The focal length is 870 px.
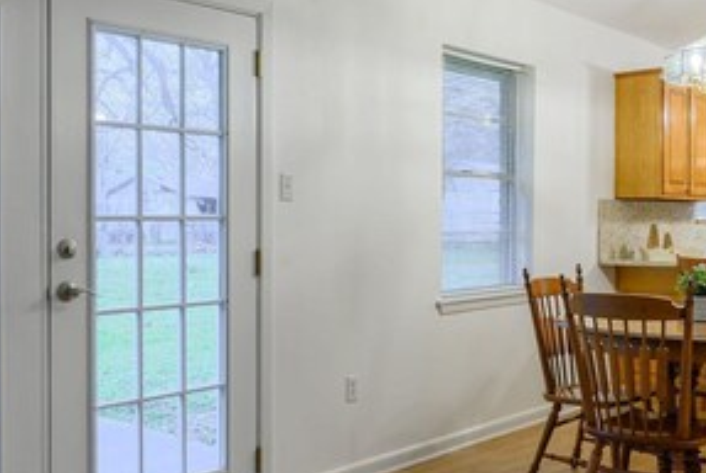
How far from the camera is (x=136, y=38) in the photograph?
10.3 feet

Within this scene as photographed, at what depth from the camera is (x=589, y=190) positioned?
5.53 meters

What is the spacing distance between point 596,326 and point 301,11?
1.79m

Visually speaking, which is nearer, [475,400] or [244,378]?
[244,378]

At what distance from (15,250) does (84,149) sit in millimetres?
414

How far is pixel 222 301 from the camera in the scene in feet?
11.2

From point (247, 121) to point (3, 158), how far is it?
100 cm

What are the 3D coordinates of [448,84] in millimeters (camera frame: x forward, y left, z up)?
(4614, -515, 810)

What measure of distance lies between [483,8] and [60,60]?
8.26 feet

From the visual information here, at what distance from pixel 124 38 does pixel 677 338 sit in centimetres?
221

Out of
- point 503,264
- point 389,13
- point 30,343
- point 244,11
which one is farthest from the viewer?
point 503,264

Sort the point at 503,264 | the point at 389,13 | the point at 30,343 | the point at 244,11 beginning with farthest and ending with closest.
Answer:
the point at 503,264 > the point at 389,13 > the point at 244,11 > the point at 30,343

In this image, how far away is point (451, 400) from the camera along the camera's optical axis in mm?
4497

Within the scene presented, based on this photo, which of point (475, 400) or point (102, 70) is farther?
point (475, 400)

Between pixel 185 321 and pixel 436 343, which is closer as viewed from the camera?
pixel 185 321

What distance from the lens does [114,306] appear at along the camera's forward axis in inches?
121

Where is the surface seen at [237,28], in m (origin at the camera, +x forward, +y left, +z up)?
(3.42, 0.45, 0.82)

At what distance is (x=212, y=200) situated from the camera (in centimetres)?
338

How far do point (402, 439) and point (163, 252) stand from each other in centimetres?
164

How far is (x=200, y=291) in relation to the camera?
3352mm

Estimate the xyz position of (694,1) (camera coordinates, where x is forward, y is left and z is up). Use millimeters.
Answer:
(4986, -1995, 1370)

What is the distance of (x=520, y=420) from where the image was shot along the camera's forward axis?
196 inches

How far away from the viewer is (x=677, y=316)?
279cm
